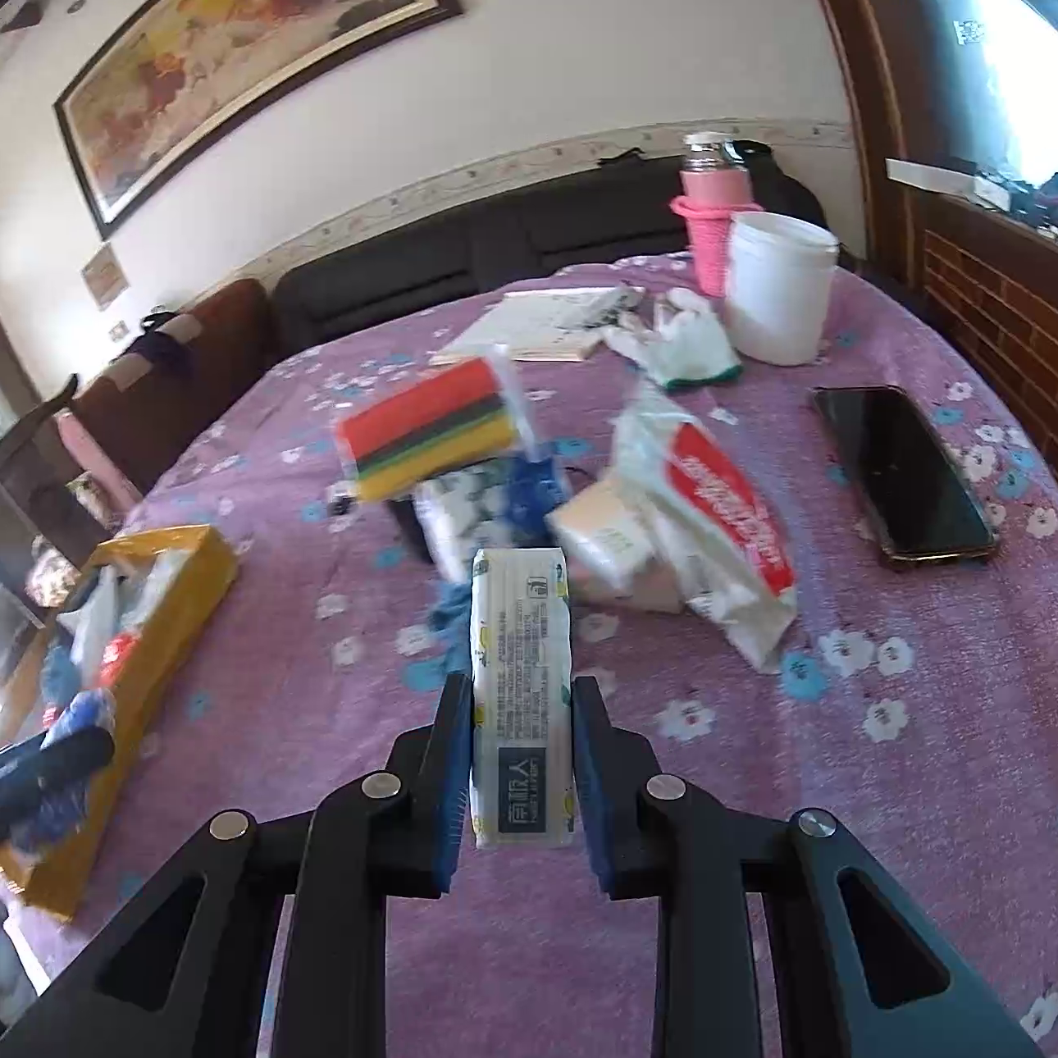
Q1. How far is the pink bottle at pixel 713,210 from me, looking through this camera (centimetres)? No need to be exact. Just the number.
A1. 37

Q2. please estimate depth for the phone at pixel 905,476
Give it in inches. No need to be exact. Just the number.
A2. 9

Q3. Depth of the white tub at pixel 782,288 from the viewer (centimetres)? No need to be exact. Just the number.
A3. 28

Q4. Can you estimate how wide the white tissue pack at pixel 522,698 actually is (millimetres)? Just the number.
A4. 21

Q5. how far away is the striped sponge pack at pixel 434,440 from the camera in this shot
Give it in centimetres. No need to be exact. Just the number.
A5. 22

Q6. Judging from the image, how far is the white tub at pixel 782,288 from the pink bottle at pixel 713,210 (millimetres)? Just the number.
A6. 171

